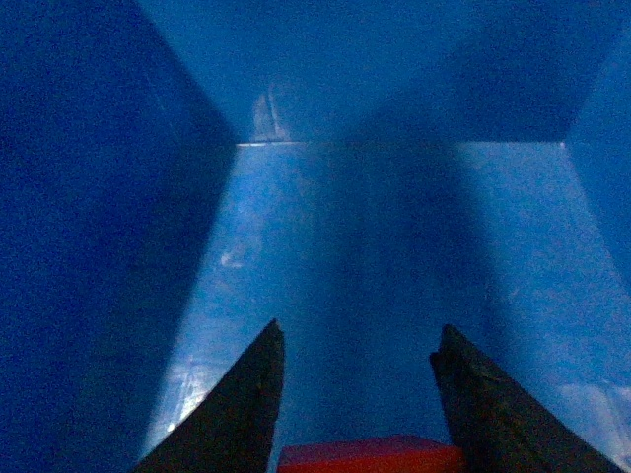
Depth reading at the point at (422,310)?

0.237m

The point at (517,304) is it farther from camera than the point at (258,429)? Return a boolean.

true

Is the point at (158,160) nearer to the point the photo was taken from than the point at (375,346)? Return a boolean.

false

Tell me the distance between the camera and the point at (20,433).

0.192m

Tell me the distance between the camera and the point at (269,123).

0.315m

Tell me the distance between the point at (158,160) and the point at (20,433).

0.193m

